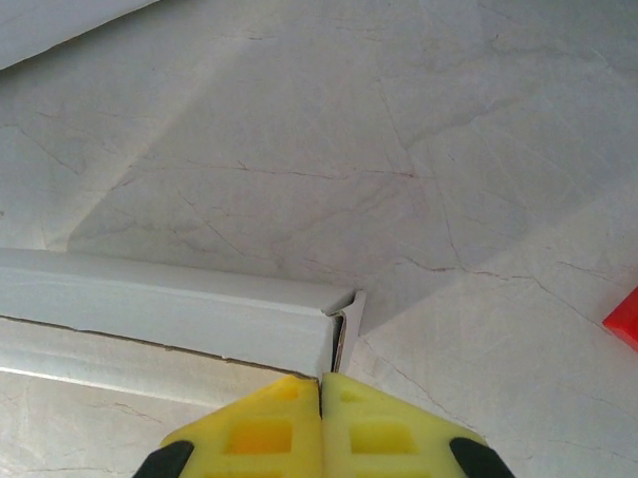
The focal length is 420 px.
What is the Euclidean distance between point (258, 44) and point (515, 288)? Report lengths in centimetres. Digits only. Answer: 20.3
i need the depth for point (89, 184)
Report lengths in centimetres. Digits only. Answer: 26.4
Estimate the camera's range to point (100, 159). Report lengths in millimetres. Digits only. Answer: 263
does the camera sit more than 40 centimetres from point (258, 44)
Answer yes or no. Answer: No.
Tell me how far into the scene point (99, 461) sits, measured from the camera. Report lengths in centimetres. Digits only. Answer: 25.0
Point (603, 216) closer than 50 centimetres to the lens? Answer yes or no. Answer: Yes.
